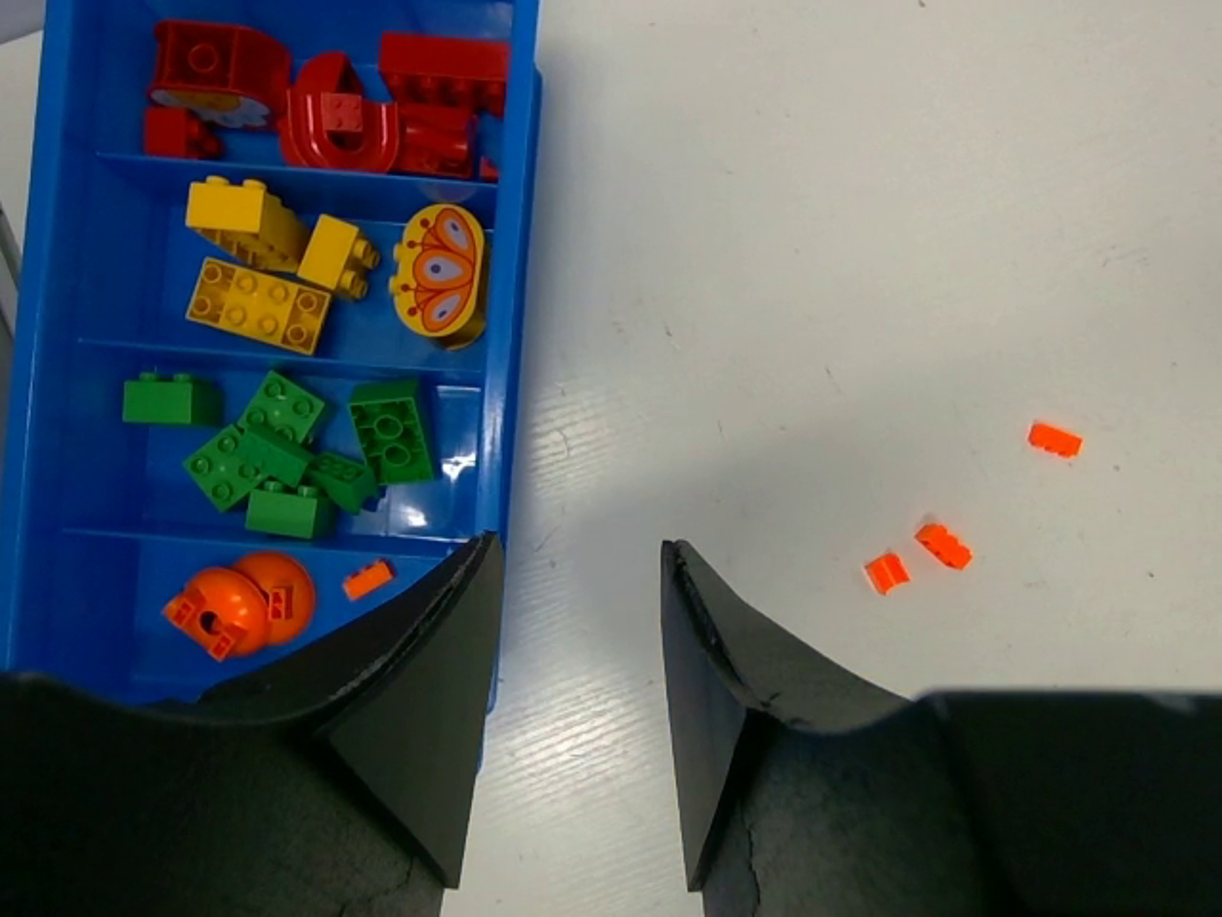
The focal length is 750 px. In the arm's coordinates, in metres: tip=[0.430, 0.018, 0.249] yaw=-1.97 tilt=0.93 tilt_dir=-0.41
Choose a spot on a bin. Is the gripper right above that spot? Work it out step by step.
Bin: at (518, 287)
Where the gripper would land: (593, 521)
Offset right in the picture ≈ -0.034 m
Offset up in the picture ≈ 0.104 m
Picture right, in the arm's axes = (cos(yaw), sin(yaw)) = (cos(-1.97), sin(-1.97)) = (-0.389, -0.921)
Picture up, in the arm's axes = (-sin(yaw), cos(yaw)) = (0.921, -0.389)
Move = offset right × picture right + offset up × picture up = -0.034 × (-0.389, -0.921) + 0.104 × (0.921, -0.389) = (0.109, -0.009) m
Goal = tip + move = (0.430, 0.018) + (0.109, -0.009) = (0.539, 0.009) m
Length of the move = √(0.109² + (-0.009)²) = 0.109 m
Lined up (within 0.02 m)? 0.109 ≥ 0.02, so no
